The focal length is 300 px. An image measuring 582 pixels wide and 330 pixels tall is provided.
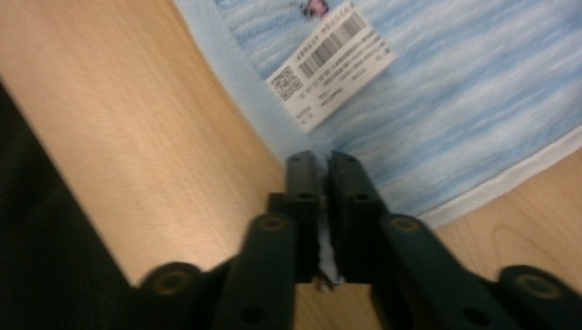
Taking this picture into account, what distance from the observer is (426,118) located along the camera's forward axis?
123 mm

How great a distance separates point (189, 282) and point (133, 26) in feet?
0.360

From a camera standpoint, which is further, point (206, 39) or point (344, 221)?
point (206, 39)

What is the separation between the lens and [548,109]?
128 millimetres

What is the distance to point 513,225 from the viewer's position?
12.5 centimetres

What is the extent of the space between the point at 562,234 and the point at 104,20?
0.209 m

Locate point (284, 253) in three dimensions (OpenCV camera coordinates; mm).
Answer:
(-1, 18, 62)

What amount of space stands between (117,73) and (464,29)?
14.4 centimetres

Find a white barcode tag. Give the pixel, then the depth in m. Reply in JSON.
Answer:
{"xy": [330, 64], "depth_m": 0.121}

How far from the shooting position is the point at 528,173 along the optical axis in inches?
4.99

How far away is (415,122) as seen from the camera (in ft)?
0.401

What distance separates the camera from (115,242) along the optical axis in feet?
0.366

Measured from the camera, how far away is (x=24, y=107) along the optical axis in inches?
4.47

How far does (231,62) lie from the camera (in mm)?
121

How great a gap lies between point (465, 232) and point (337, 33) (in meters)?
0.097

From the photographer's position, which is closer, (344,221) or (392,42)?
(344,221)

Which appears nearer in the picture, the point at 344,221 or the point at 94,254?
the point at 344,221

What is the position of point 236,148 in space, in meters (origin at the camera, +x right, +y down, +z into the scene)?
(-0.021, -0.007, 0.119)
